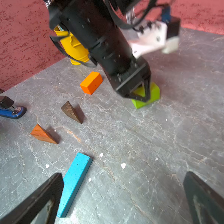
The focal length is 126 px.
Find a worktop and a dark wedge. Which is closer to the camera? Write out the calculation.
Worktop: at (216, 116), depth ≈ 24.3 cm
Dark wedge: at (72, 112), depth ≈ 29.4 cm
Comparison: 24.3 < 29.4
Closer: worktop
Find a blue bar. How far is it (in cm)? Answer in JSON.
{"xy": [76, 178], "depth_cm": 21.5}
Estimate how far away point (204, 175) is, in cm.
19.2
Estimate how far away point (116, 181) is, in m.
0.21
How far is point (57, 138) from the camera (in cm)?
29.4
